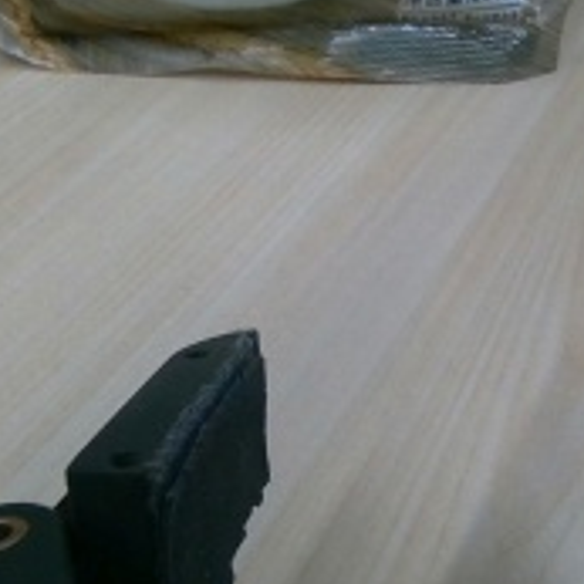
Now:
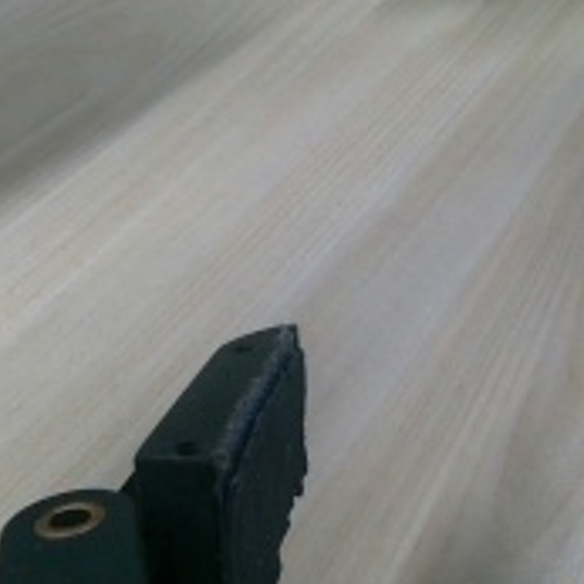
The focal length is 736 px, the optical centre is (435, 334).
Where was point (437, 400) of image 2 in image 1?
[421, 379]
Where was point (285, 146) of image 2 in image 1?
[249, 100]
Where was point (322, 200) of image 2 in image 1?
[291, 160]
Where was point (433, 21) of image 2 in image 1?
out of view
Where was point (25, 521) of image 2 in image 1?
out of view
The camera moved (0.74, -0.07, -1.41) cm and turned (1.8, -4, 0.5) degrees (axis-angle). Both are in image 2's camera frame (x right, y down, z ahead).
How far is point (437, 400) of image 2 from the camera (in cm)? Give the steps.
Same point in image 1: (421, 379)
Lens distortion: small
Corrected for the turn = (421, 379) rotated by (-1.8, 4, -0.5) degrees = (473, 402)
Shift in x = 473 - 437 = 36 px
Pixels from centre = 473 - 435 = 38 px
Depth = (focal length * move right - pixels from centre * move ahead) / shift = (736 * 0.74 - 38 * (-1.41)) / 36 = (544.64 - (-53.58)) / 36 = 598.22 / 36 = 16.6 cm
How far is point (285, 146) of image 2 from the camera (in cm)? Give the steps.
Same point in image 1: (249, 100)
Lens distortion: small
Corrected for the turn = (249, 100) rotated by (-1.8, 4, -0.5) degrees = (302, 130)
Shift in x = 302 - 285 = 17 px
Pixels from centre = 302 - 435 = -133 px
Depth = (focal length * move right - pixels from centre * move ahead) / shift = (736 * 0.74 - (-133) * (-1.41)) / 17 = (544.64 - 187.53) / 17 = 357.11 / 17 = 21.0 cm
